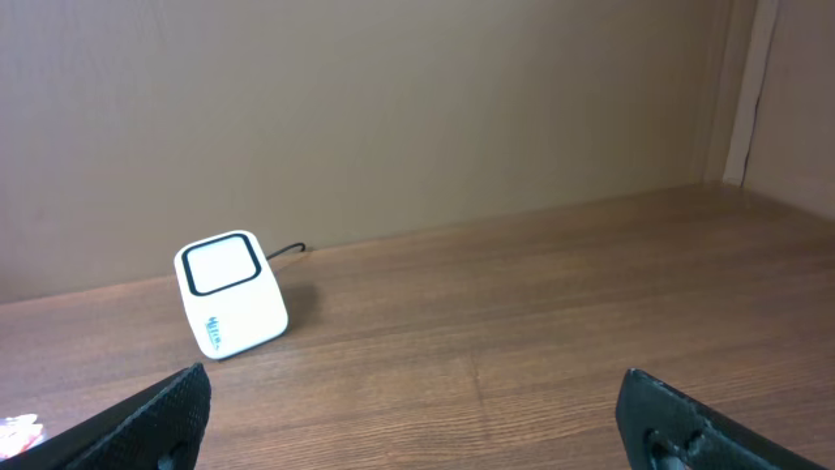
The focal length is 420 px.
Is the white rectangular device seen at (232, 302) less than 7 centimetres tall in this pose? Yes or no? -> No.
